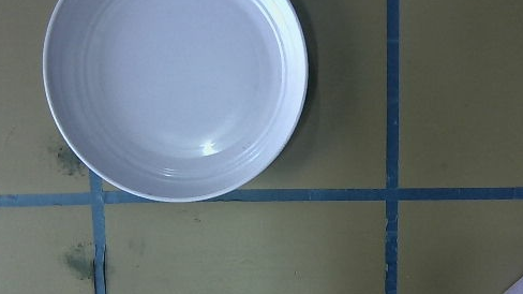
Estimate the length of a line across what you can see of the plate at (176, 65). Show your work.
Actual size ≈ 19.7 cm
Opposite edges: (43, 66), (307, 66)
Size in pixels = 307 - 43 = 264 px
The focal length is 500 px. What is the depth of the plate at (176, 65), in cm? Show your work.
Distance = focal length * actual size / size in pixels = 500 * 19.7 / 264 = 37.3 cm
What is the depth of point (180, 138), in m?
0.394
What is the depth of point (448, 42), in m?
0.386
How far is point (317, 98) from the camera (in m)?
0.392
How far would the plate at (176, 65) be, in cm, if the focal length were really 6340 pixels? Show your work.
Distance = focal length * actual size / size in pixels = 6340 * 19.7 / 264 = 473.1 cm
